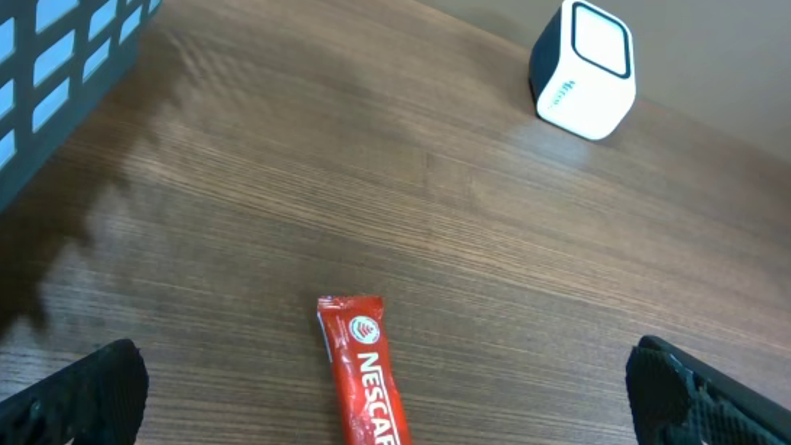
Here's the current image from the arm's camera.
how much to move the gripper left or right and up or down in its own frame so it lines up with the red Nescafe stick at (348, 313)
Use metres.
left by 0.019, then down by 0.075

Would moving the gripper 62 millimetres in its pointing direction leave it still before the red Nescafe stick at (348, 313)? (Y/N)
Y.

